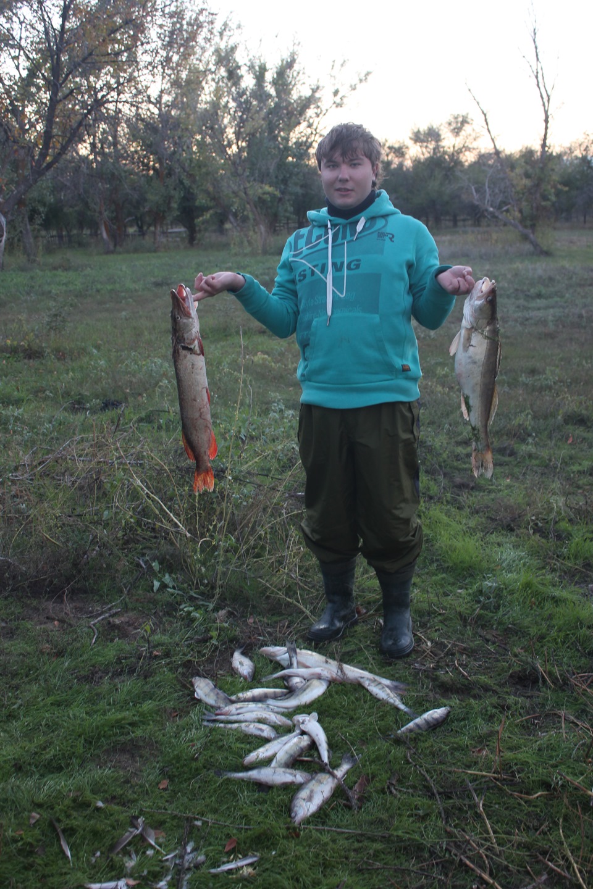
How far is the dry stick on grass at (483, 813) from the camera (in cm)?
250.8
